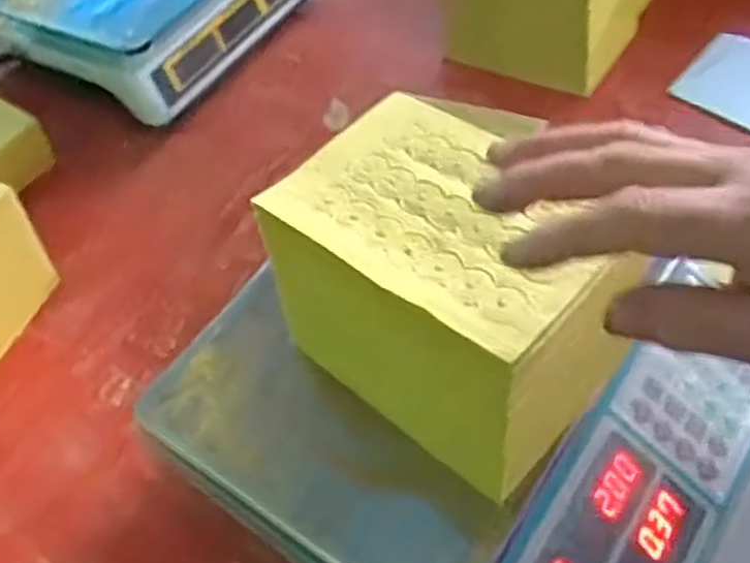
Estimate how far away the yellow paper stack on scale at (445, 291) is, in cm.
41.4
